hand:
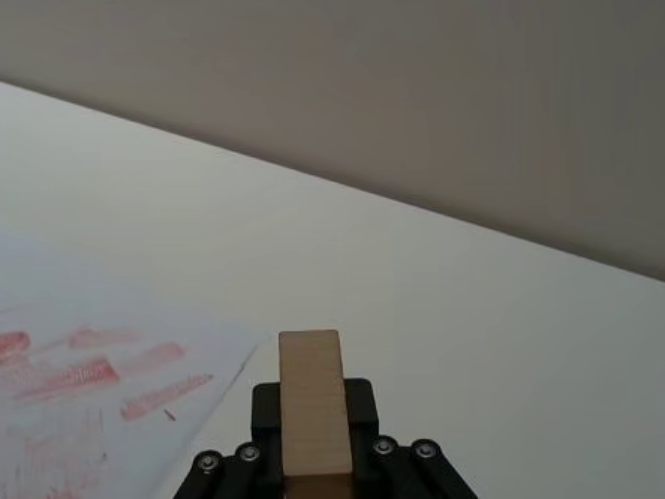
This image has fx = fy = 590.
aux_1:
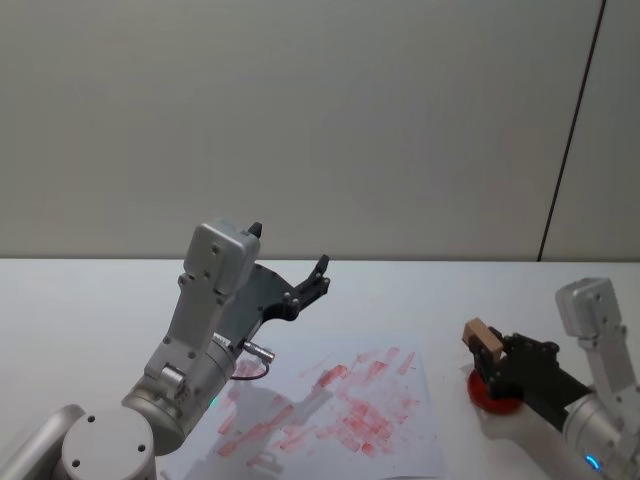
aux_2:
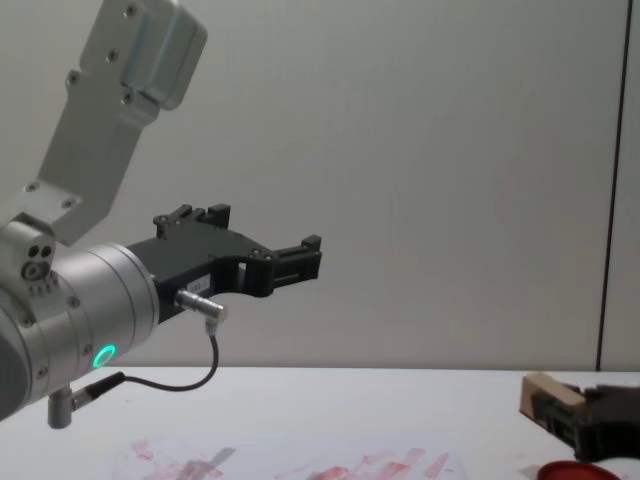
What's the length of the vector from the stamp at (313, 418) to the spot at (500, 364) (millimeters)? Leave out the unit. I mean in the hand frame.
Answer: 162
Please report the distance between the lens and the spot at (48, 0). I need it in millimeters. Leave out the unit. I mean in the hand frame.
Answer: 437
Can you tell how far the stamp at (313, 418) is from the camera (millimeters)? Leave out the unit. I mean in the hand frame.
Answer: 149
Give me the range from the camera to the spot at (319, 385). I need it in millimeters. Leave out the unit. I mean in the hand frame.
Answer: 155
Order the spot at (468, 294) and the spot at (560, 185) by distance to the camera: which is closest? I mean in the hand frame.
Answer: spot at (468, 294)
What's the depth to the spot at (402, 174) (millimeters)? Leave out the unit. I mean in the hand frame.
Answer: 404
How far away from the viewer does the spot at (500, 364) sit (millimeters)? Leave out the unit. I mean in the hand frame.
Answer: 286
